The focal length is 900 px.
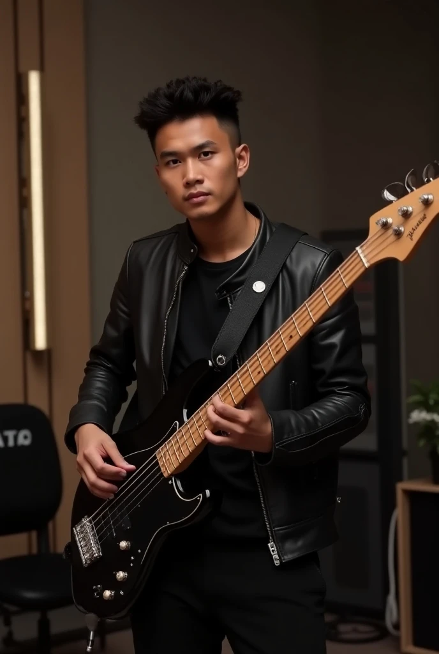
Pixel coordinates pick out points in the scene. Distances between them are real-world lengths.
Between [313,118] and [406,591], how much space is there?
2.50 meters

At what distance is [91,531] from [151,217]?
8.14 feet

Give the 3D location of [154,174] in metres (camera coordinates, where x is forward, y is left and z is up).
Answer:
(4.11, 0.30, 0.70)

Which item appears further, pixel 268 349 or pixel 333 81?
pixel 333 81

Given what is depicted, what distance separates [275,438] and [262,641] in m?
0.37

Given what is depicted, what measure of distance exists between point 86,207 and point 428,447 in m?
1.92

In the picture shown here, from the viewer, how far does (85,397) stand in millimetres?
1870

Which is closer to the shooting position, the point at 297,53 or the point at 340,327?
the point at 340,327

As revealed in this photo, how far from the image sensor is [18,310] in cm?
374

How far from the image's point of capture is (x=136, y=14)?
160 inches

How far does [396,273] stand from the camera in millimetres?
4020

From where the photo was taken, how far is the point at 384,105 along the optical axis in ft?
14.9

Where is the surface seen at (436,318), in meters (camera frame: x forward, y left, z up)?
(4.28, -1.03, 0.04)

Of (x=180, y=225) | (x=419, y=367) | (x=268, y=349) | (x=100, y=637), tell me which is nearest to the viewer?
(x=268, y=349)

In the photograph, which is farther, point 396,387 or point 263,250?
point 396,387

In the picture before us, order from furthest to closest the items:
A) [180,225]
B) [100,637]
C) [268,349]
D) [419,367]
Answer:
[419,367] → [100,637] → [180,225] → [268,349]

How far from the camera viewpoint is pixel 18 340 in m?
3.73

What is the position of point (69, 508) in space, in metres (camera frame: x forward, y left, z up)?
(3.90, 0.65, -0.78)

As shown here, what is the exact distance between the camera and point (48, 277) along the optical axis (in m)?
3.71

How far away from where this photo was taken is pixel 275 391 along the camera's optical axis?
164cm

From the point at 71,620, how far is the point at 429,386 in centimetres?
192

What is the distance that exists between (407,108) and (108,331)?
300 centimetres

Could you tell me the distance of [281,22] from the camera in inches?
186
